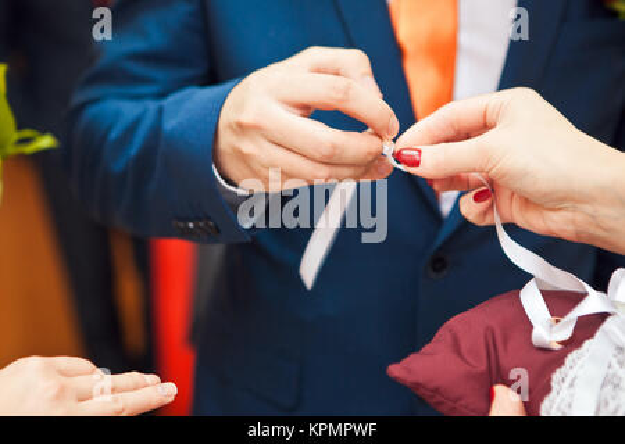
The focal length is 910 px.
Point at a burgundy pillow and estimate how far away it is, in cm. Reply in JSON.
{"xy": [488, 354], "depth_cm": 49.4}
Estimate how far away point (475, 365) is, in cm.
49.1
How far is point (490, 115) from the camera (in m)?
0.519
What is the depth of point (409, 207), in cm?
61.8
